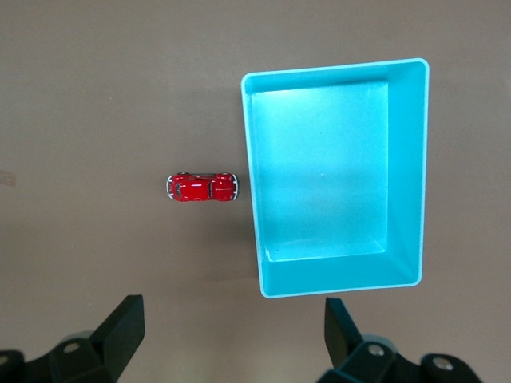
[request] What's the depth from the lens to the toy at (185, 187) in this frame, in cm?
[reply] Approximately 49 centimeters.
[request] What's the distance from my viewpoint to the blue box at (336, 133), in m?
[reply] Approximately 0.51 meters.
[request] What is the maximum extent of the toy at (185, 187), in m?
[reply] Approximately 0.12 meters.
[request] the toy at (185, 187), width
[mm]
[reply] Approximately 43 millimeters.
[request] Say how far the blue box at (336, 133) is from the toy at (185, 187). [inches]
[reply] Approximately 10 inches.
